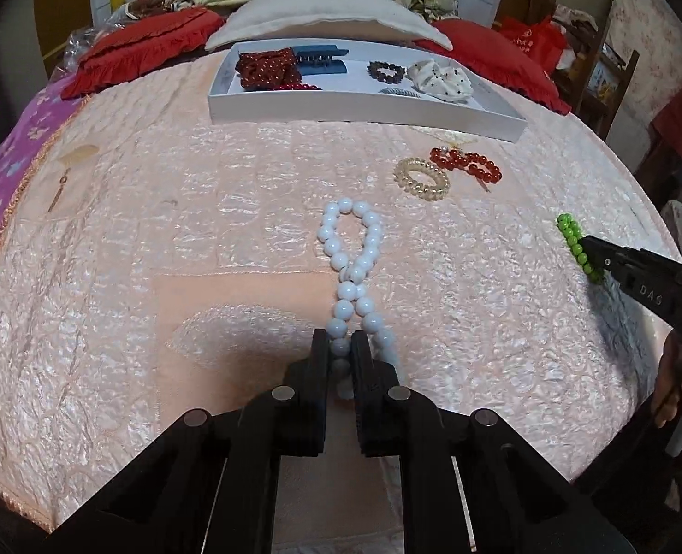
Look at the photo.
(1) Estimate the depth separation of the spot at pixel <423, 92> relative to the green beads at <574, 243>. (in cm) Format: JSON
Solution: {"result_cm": 10.4}
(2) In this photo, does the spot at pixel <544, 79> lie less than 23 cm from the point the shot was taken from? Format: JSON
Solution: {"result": false}
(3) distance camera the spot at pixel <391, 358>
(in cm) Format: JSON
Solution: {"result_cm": 12.6}
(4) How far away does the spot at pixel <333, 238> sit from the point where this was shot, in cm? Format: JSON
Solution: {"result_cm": 15.7}
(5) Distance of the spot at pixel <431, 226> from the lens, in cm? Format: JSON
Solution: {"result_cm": 17.2}
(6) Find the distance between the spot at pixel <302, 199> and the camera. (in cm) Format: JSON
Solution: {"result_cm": 17.0}
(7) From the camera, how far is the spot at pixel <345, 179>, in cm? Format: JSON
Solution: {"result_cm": 18.4}
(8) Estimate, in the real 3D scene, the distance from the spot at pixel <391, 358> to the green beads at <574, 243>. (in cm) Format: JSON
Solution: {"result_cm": 19.8}
